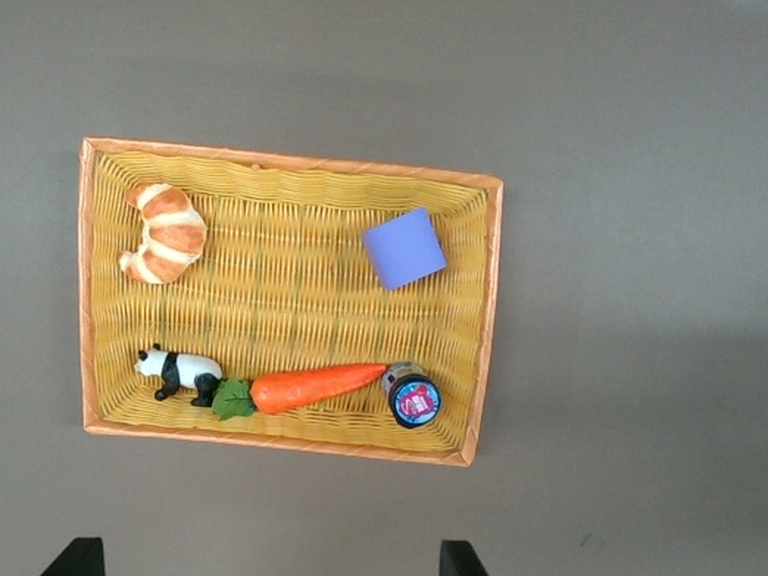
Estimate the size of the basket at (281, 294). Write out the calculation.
Physical span ≈ 39.8 cm
Edges: (79, 283), (491, 320)
Apparent span = √((491 − 79)² + (320 − 283)²) = 414 px
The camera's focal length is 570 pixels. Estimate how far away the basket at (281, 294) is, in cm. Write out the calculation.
Distance = focal length × physical span / apparent span = 570 × 39.8 / 414 = 54.8 cm
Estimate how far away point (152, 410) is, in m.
0.598
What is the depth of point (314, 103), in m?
0.578
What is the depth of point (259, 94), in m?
0.577
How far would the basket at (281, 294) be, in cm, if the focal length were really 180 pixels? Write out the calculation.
Distance = focal length × physical span / apparent span = 180 × 39.8 / 414 = 17.3 cm
